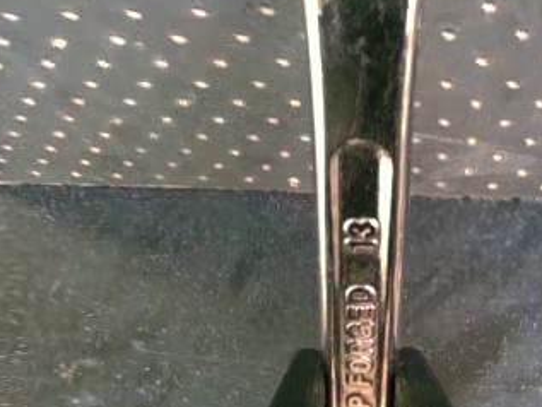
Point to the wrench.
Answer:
(359, 129)

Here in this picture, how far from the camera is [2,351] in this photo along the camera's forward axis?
317mm

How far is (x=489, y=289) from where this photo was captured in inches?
10.41

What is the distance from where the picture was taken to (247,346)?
0.933ft

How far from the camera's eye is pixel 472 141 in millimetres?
244

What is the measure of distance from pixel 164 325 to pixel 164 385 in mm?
30

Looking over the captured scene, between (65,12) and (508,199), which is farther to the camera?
(508,199)

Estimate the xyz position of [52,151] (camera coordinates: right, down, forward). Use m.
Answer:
(-0.118, -0.029, 0.320)

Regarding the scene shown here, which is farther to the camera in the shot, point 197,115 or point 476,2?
point 197,115

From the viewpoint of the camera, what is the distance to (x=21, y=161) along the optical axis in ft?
1.102

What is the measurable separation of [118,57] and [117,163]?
9.2cm

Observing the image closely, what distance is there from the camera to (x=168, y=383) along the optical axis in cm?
28.7

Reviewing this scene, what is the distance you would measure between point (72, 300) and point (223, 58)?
16.9 cm

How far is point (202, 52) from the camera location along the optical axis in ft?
0.739

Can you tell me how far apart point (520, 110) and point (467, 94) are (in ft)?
0.080

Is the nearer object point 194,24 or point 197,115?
point 194,24

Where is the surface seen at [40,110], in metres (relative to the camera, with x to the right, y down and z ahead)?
(-0.111, -0.046, 0.285)

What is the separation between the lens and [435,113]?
9.10 inches
